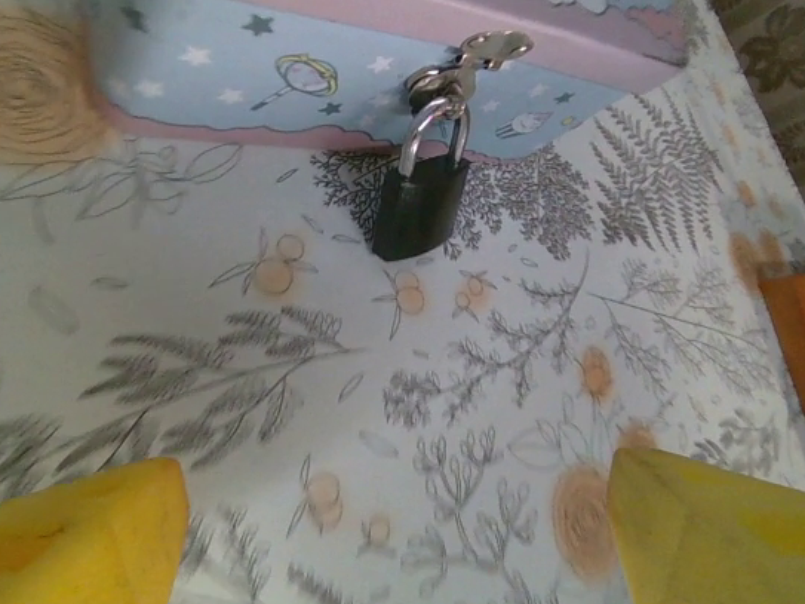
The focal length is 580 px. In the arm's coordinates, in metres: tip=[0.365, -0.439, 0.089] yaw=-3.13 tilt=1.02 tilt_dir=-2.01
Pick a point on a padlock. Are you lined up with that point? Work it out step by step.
Padlock: at (418, 205)
Going straight down, the gripper lands at: (248, 499)
Offset right in the picture ≈ 0.037 m
Offset up in the picture ≈ 0.084 m
Picture right, in the arm's axes = (cos(yaw), sin(yaw)) = (cos(-3.13), sin(-3.13)) = (-1.000, -0.012)
Picture up, in the arm's axes = (-sin(yaw), cos(yaw)) = (0.012, -1.000)
Move = offset right × picture right + offset up × picture up = 0.037 × (-1.000, -0.012) + 0.084 × (0.012, -1.000) = (-0.036, -0.084) m
Target = tip + move = (0.365, -0.439) + (-0.036, -0.084) = (0.329, -0.523) m
Length of the move = √((-0.036)² + (-0.084)²) = 0.091 m
Lined up (within 0.02 m)? 0.091 ≥ 0.02, so no
